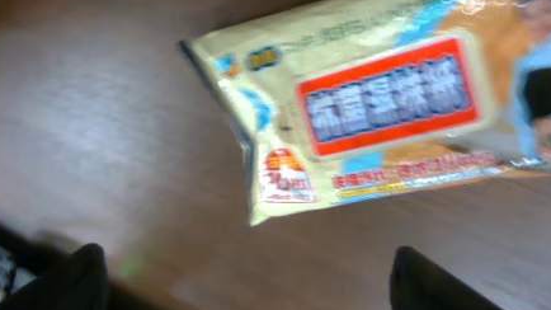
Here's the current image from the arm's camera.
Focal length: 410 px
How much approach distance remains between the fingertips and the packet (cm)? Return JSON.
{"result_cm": 11.6}
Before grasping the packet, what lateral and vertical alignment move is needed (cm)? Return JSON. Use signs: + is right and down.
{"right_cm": 9.4, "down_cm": -0.5}
